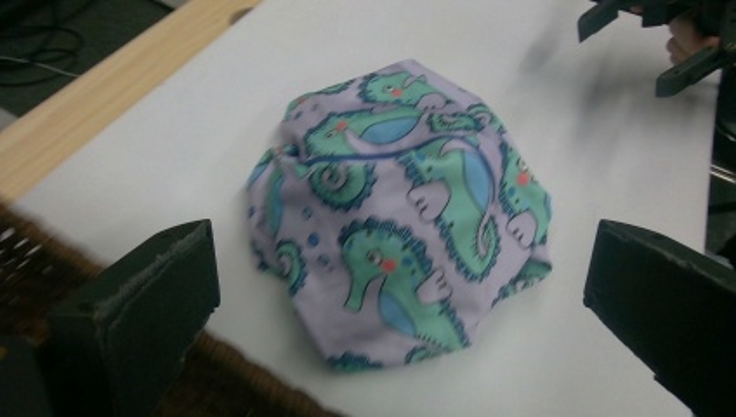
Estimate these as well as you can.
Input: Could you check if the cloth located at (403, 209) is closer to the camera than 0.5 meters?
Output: yes
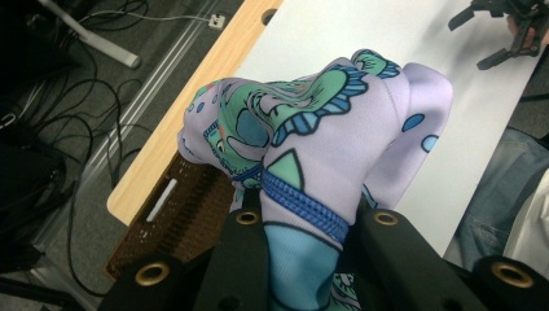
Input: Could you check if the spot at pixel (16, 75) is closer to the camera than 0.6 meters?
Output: no
